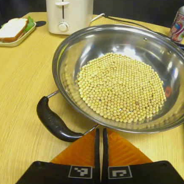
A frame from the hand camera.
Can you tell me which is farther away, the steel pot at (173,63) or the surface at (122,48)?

The surface at (122,48), I'd say.

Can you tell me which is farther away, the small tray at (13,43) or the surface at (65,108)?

The small tray at (13,43), I'd say.

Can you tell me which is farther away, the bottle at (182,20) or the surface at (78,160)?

The bottle at (182,20), I'd say.

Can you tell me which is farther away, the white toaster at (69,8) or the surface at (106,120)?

The white toaster at (69,8), I'd say.

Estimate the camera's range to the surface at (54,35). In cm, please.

Estimated at 35.9 centimetres.

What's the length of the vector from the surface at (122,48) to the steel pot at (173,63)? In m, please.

About 0.121 metres apart.

